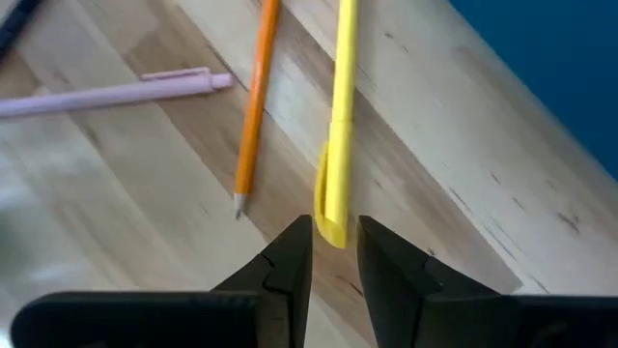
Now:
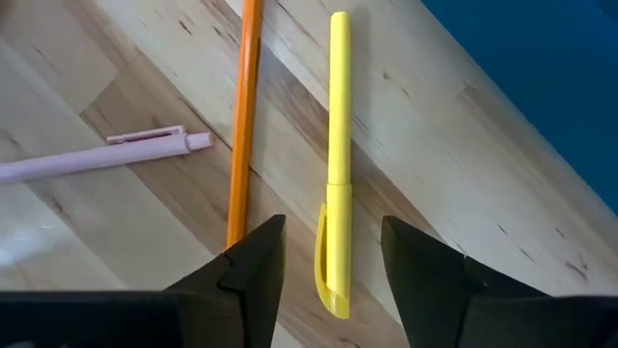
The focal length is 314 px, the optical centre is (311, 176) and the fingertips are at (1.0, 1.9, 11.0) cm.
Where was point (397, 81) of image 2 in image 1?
[399, 40]
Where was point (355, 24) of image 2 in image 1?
out of view
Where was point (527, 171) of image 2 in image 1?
[518, 125]
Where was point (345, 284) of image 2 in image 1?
[342, 216]
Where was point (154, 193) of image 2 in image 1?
[176, 127]
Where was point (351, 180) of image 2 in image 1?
[353, 119]
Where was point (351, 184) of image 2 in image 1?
[353, 123]
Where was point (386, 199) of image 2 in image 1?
[384, 141]
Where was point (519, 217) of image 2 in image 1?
[510, 166]
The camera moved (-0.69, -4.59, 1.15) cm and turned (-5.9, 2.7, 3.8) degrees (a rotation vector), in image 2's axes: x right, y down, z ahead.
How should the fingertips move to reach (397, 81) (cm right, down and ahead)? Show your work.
Match in image 1: (399, 40)
Lens distortion: small
With the camera's turn undone = (399, 40) rotated by (5.9, -2.7, -3.8) degrees = (377, -4)
Parallax in y = -4 - 81 = -85 px
Pixels from centre = -4 - 176 = -180 px
Depth = (focal length * move down - pixels from centre * move ahead) / parallax = (314 * (-4.59) - (-180) * 1.15) / (-85) = (-1441.26 - (-207)) / (-85) = -1234.26 / (-85) = 14.5 cm
Right of the camera = (x - centre x) * depth / focal length = (397 - 311) * 14.5 / 314 = 4.0 cm
Down from the camera = (y - centre y) * depth / focal length = (81 - 176) * 14.5 / 314 = -4.4 cm
Offset = (right, down, depth) - fingertips = (4.0, -4.4, 14.5) - (1.0, 1.9, 11.0) = (3.0, -6.3, 3.5) cm
Between the fingers? no
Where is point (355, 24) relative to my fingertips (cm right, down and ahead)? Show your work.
Match in image 1: out of view, so can't triangulate
Depth by eye: about 13.9 cm
Right of the camera = (x - centre x) * depth / focal length = (355 - 311) * 13.9 / 314 = 1.9 cm
Down from the camera = (y - centre y) * depth / focal length = (24 - 176) * 13.9 / 314 = -6.7 cm
Offset = (right, down, depth) - fingertips = (1.9, -6.7, 13.9) - (1.0, 1.9, 11.0) = (0.9, -8.6, 2.9) cm
Between the fingers? no
